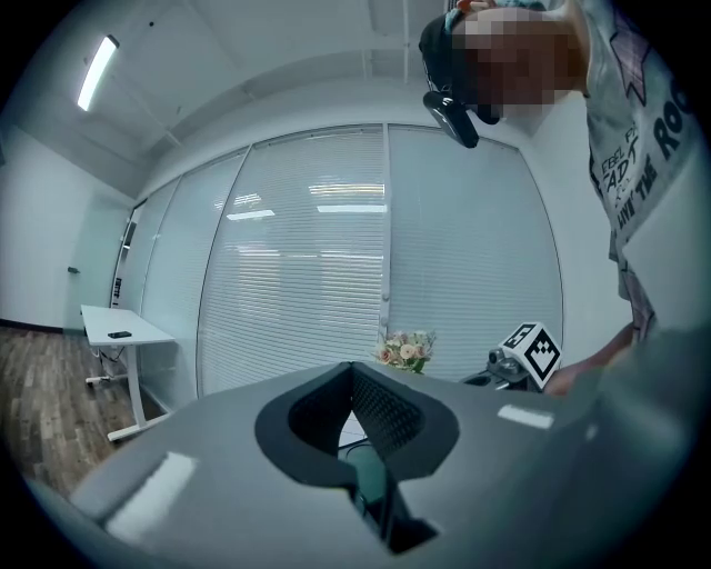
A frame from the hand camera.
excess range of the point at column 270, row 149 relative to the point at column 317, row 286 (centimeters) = 27
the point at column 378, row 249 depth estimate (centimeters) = 77
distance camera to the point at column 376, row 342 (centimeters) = 69
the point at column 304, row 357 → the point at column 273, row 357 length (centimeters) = 17
